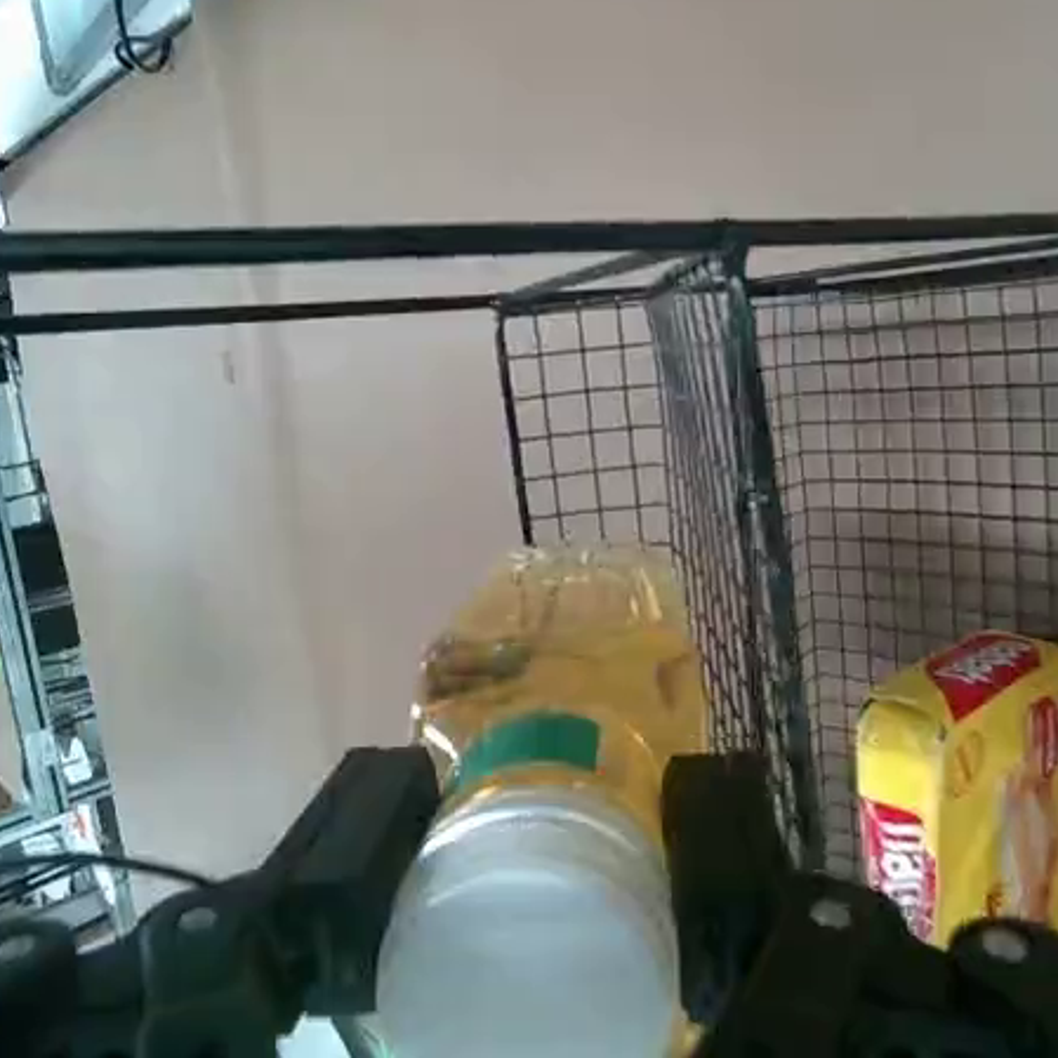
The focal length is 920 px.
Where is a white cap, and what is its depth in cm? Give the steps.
Pixel: (529, 946)
Endpoints: (389, 923), (672, 923)
Span in the image = 672 - 389 = 283 px
Physical span: about 3.4 cm
Distance = focal length * physical span / span in the image = 920 * 3.4 / 283 = 11.1 cm
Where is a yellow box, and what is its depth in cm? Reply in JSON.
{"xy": [964, 734], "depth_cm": 28.7}
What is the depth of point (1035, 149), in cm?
32.0
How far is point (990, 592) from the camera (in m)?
0.36
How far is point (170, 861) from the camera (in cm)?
123.6
